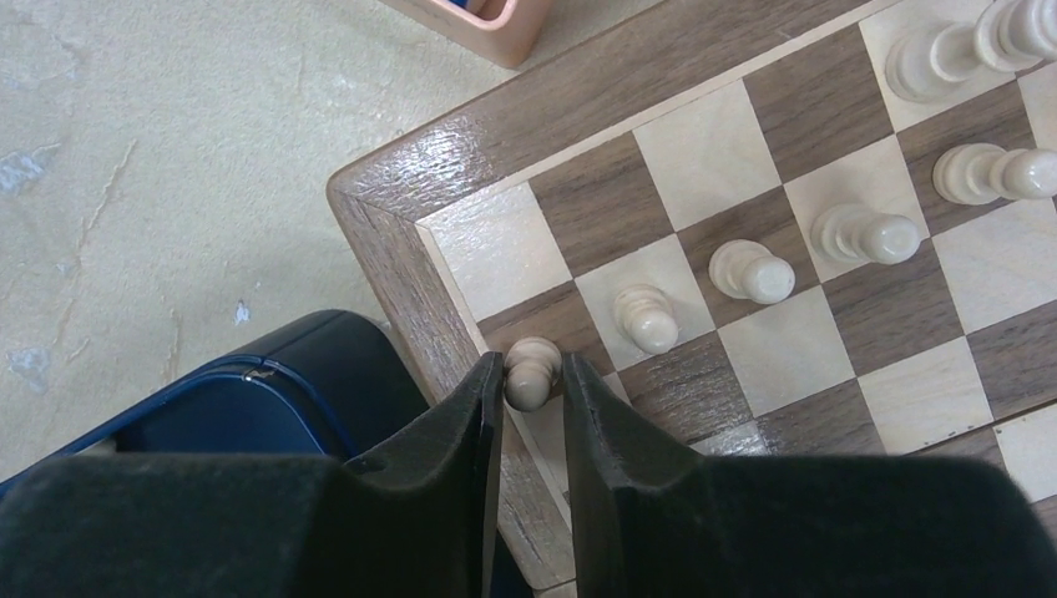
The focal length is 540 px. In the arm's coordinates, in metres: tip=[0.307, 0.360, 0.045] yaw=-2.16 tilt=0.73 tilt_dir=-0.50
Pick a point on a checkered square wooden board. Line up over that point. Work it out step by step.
Checkered square wooden board: pixel (896, 361)
Spot straight below the gripper: (532, 362)
Error right in the picture ~ 0.102 m
Error up in the picture ~ -0.002 m
Picture right, in the arm's axes = (cos(yaw), sin(yaw)) = (cos(-2.16), sin(-2.16)) = (-0.556, -0.831)
Picture up, in the arm's axes = (-sin(yaw), cos(yaw)) = (0.831, -0.556)
Move = error right * picture right + error up * picture up = 0.102 * (-0.556, -0.831) + (-0.002) * (0.831, -0.556) = (-0.058, -0.084) m
Goal = tip + move = (0.307, 0.360) + (-0.058, -0.084) = (0.249, 0.276) m
Length of the move = sqrt((-0.058)**2 + (-0.084)**2) = 0.102 m
Lined up to begin with (within 0.02 m)? 0.102 >= 0.02, so no
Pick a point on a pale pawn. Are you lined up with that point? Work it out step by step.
Pale pawn: pixel (754, 277)
Spot straight below the gripper: (532, 362)
Error right in the picture ~ 0.053 m
Error up in the picture ~ 0.026 m
Picture right, in the arm's axes = (cos(yaw), sin(yaw)) = (cos(-2.16), sin(-2.16)) = (-0.556, -0.831)
Picture up, in the arm's axes = (-sin(yaw), cos(yaw)) = (0.831, -0.556)
Move = error right * picture right + error up * picture up = 0.053 * (-0.556, -0.831) + 0.026 * (0.831, -0.556) = (-0.008, -0.058) m
Goal = tip + move = (0.307, 0.360) + (-0.008, -0.058) = (0.299, 0.302) m
Length of the move = sqrt((-0.008)**2 + (-0.058)**2) = 0.059 m
Lined up (within 0.02 m)? 0.059 >= 0.02, so no
